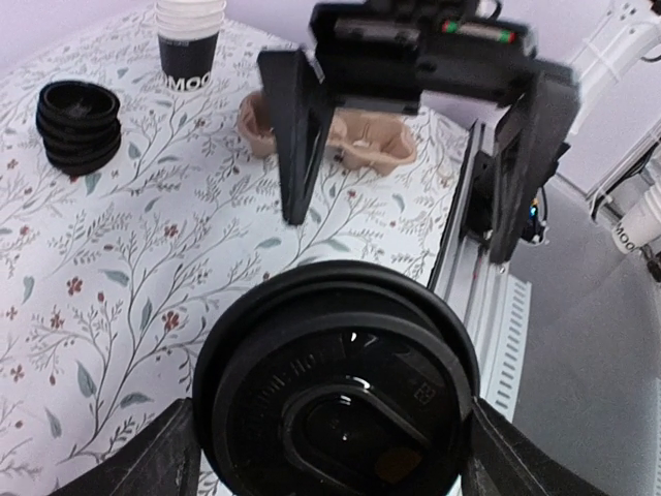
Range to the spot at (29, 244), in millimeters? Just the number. 252
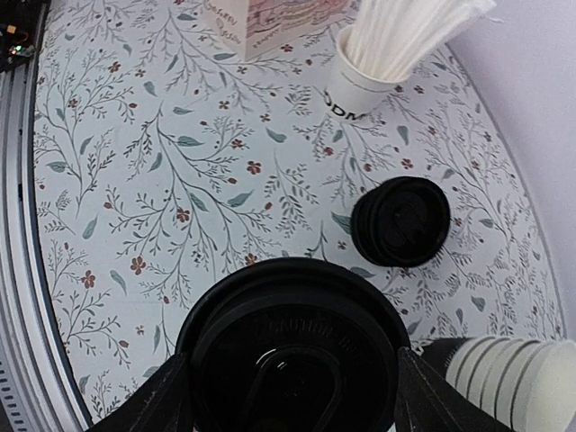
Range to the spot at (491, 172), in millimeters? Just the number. 413
